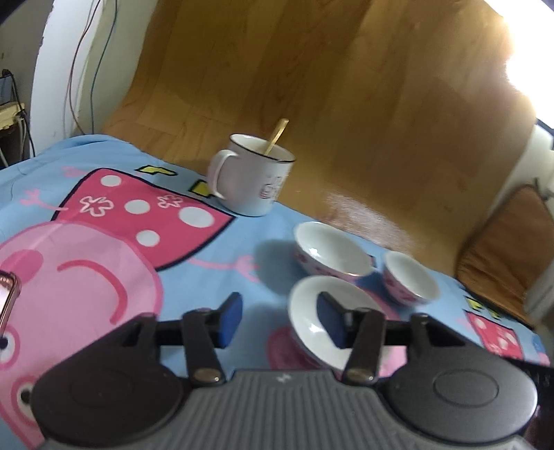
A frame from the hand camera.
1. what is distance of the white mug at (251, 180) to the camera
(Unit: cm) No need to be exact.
31cm.
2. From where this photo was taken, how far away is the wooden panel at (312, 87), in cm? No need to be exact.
36cm.
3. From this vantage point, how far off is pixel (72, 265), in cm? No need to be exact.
16cm.
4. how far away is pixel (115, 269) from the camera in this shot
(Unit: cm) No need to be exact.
18cm.
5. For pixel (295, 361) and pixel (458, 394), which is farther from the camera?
Pixel (295, 361).
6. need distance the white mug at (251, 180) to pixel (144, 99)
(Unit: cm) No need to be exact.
29cm.
